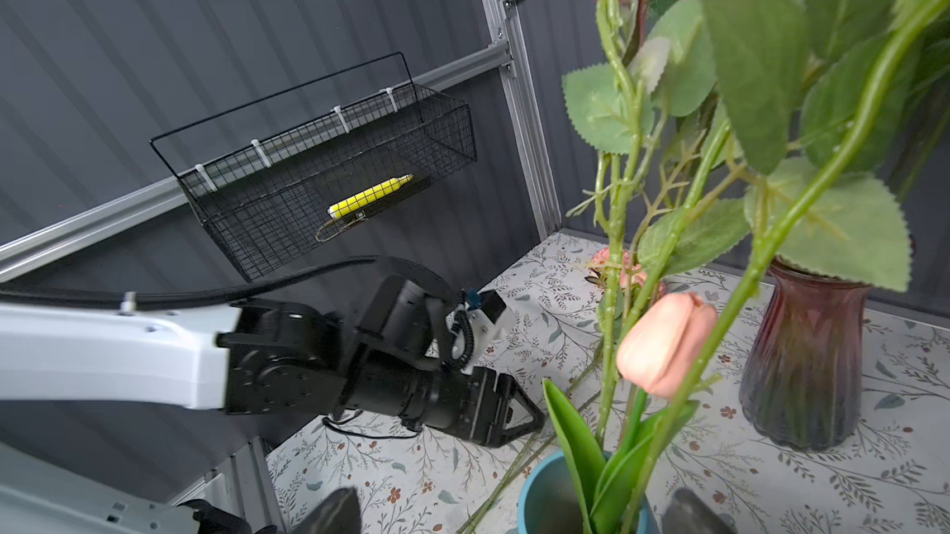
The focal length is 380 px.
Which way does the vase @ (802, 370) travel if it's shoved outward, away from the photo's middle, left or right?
right
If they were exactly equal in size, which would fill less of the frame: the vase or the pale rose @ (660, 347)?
the vase
